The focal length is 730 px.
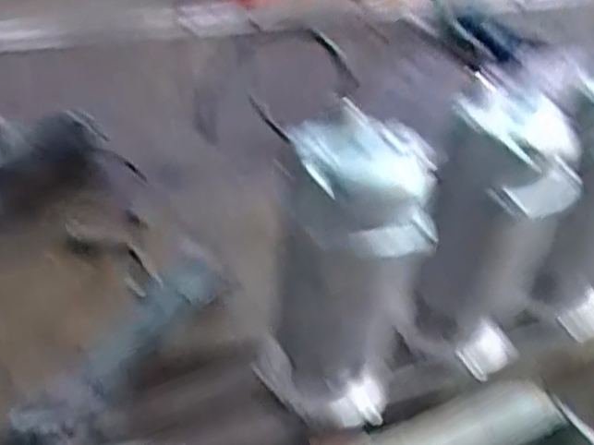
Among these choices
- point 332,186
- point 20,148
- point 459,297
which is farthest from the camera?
point 20,148

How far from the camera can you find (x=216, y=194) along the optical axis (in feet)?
3.233

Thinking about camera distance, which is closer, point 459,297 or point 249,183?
point 459,297

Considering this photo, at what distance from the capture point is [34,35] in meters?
1.479

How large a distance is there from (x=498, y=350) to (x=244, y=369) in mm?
300

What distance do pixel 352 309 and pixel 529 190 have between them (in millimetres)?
215

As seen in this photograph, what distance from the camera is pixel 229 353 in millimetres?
806

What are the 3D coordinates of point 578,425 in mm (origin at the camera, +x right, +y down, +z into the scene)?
(312, 225, 815)

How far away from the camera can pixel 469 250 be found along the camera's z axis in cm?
77.2

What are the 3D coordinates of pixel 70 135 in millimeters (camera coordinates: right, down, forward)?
(-352, -136, 1120)

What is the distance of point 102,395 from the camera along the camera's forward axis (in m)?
0.686

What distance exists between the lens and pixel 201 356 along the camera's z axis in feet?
2.631

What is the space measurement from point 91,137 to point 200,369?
1.648ft

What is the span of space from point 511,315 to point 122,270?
47.3cm

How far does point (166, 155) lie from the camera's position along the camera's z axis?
3.994 ft

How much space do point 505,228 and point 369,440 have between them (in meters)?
0.259

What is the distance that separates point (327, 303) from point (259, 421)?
0.488 feet

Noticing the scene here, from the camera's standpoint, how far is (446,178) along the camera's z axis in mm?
754

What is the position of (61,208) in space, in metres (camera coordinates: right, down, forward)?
(-0.319, -0.019, 0.976)

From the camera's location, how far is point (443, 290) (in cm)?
80.3

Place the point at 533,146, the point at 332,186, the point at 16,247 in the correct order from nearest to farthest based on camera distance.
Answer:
the point at 332,186, the point at 533,146, the point at 16,247
